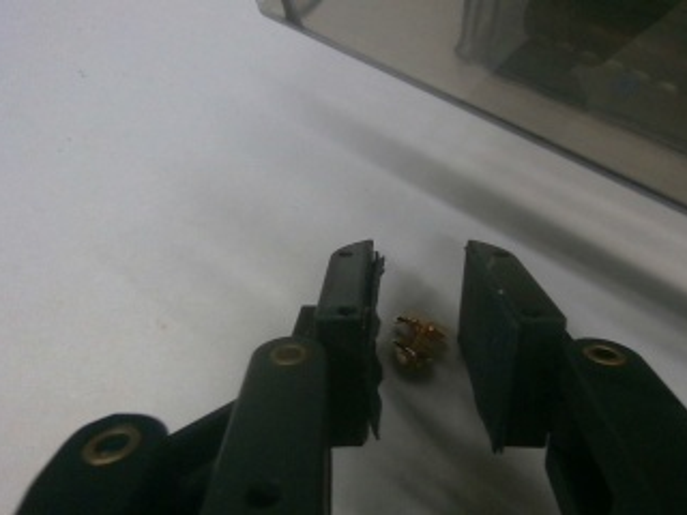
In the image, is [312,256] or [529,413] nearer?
[529,413]

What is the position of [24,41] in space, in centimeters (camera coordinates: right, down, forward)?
(-11.9, -8.1, 18.1)

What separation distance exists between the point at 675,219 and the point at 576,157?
0.03 metres

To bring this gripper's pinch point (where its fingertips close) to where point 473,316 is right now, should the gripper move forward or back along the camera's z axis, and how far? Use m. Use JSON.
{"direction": "back", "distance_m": 0.023}

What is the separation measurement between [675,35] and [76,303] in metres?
0.17

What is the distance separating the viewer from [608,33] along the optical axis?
4.62 inches

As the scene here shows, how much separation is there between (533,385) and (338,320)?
0.106 feet

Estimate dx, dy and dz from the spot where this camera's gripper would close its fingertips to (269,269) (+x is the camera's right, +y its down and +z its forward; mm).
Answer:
(-36, -3, 17)

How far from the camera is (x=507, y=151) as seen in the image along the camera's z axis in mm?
138

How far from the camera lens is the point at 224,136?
15.1 centimetres

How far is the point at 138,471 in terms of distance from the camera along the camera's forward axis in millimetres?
49

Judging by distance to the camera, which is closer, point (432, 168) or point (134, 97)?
point (432, 168)

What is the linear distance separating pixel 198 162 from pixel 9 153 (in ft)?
0.21

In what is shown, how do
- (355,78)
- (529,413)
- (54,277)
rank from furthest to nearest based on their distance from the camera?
(355,78), (54,277), (529,413)

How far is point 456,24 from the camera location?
164 millimetres

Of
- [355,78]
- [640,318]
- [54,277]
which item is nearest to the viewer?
[640,318]

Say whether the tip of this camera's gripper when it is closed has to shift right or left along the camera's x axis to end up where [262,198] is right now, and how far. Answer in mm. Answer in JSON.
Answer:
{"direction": "left", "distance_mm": 39}

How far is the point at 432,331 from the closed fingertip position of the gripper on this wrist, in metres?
0.01

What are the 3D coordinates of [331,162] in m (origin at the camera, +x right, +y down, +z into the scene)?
(-0.003, -0.029, 0.143)

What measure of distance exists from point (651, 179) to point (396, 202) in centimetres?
7.4

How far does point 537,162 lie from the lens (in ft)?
0.44

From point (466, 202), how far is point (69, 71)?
0.15 m

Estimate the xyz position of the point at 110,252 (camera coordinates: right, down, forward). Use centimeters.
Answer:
(-6.6, -0.2, 13.6)

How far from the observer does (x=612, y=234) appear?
12.2cm

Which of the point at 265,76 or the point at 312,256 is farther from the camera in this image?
the point at 265,76

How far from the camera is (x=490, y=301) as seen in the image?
3.11 inches

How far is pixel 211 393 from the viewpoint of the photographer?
0.12 meters
